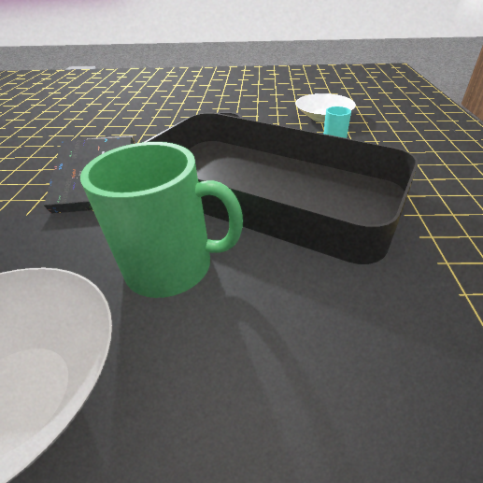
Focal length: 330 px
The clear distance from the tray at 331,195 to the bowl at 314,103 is 101 millimeters.
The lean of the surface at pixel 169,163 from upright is 0 deg.
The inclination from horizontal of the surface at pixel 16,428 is 0 deg.
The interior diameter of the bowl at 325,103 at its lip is 88 millimeters.
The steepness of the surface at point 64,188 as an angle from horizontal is 18 deg.
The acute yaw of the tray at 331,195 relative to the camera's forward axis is 56 deg.
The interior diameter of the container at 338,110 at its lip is 29 millimeters.
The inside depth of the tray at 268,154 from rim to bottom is 39 millimeters.
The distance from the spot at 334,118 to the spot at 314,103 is 136 millimeters.
